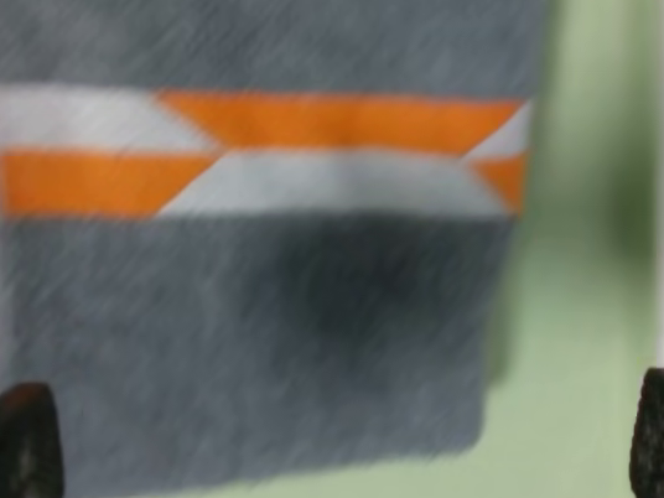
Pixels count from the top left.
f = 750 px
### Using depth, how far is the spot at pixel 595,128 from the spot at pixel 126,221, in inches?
5.6 in

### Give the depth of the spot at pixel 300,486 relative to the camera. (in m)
0.254 m

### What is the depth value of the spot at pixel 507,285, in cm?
24.4 cm

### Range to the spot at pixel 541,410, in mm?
264 mm

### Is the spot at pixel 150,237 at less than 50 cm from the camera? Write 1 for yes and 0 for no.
1

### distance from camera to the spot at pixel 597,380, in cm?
26.5 cm

